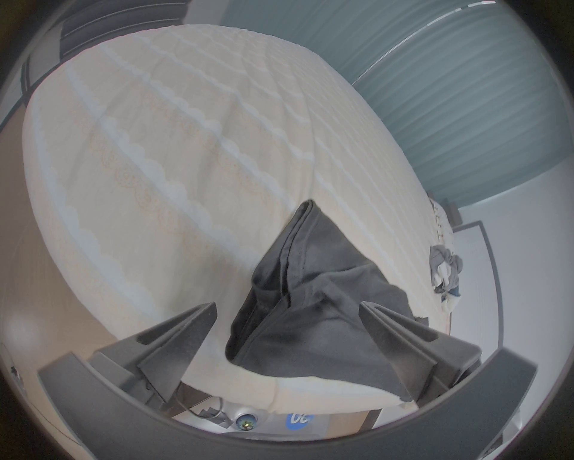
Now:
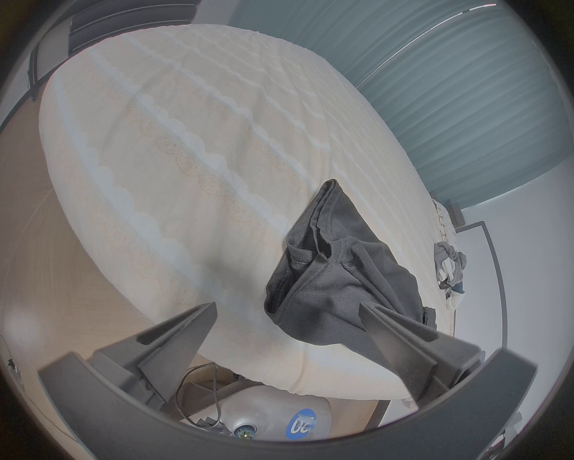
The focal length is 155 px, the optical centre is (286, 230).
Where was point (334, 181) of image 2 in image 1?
[311, 201]
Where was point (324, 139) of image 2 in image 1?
[308, 148]
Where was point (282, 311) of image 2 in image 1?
[242, 354]
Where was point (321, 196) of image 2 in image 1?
[297, 220]
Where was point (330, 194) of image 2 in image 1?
[306, 219]
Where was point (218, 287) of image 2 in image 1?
hidden
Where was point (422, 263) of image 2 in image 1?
[416, 270]
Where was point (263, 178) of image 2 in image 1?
[229, 204]
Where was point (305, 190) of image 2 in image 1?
[280, 212]
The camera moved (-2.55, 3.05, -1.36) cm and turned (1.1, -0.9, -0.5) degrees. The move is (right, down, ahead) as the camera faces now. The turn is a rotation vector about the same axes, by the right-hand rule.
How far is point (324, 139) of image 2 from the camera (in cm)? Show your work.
Same point in image 1: (308, 148)
Lens distortion: too large to triangulate
Depth ≈ 22.5 cm
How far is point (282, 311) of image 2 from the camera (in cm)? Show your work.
Same point in image 1: (242, 354)
Lens distortion: too large to triangulate
Depth ≈ 9.9 cm
